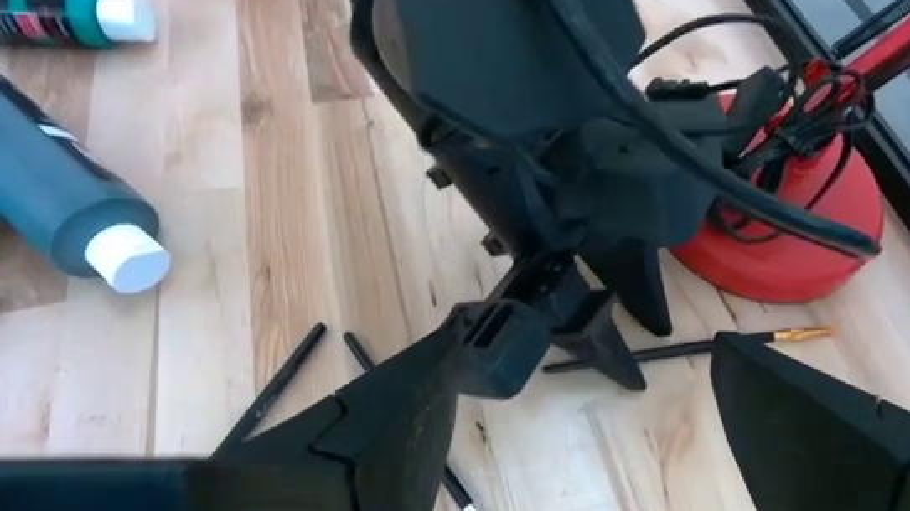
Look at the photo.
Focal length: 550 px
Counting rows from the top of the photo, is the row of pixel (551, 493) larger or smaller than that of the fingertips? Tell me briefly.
The row number is larger for pixel (551, 493).
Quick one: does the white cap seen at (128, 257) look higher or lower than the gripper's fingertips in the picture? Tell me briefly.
In the picture, the white cap seen at (128, 257) appears higher than the gripper's fingertips.
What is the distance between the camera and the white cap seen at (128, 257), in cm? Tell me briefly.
Maybe 25.3 centimetres.
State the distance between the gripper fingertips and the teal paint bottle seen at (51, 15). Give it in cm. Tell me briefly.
The gap is 41.8 centimetres.
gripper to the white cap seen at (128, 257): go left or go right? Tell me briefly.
Should be left.
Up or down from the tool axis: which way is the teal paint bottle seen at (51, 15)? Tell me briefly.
Shift up.
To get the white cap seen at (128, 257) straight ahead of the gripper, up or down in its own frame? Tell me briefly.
Go down.
